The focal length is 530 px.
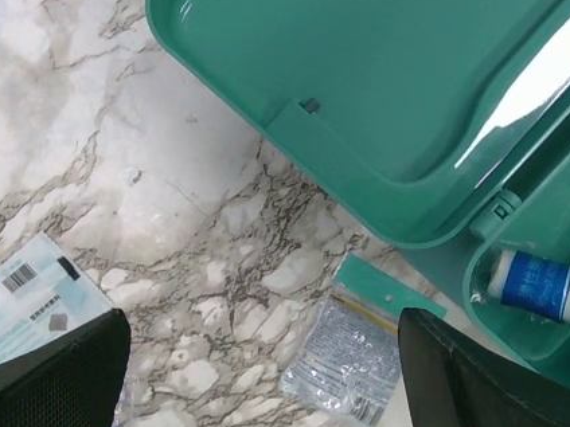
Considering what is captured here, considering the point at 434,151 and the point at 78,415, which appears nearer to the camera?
the point at 78,415

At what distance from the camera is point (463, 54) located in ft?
0.73

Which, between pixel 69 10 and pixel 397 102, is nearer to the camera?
pixel 397 102

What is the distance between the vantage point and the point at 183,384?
0.33 metres

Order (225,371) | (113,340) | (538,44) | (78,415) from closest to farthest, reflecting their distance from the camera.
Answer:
(78,415) → (113,340) → (538,44) → (225,371)

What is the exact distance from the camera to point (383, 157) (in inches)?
8.80

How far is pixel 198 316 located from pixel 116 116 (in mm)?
127

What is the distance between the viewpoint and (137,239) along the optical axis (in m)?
0.31

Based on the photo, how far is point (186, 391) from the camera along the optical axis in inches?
12.93

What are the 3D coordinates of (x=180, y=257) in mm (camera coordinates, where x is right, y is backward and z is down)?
(-63, -317, 27)

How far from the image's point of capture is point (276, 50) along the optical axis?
229 mm

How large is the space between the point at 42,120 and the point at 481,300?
0.28m

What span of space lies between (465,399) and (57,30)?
0.948 feet

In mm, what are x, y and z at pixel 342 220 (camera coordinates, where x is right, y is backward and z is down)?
(35, -321, 5)

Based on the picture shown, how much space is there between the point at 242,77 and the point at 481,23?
0.334 feet

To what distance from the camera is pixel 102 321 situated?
0.13 m

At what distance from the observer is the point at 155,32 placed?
215mm

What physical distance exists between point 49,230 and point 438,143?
0.22m

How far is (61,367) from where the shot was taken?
0.330 feet

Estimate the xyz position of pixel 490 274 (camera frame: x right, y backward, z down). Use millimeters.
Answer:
(122, -310, 37)

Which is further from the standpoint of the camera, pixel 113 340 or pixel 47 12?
pixel 47 12

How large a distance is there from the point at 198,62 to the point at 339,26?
0.202 feet

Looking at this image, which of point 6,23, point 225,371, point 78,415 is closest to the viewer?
point 78,415
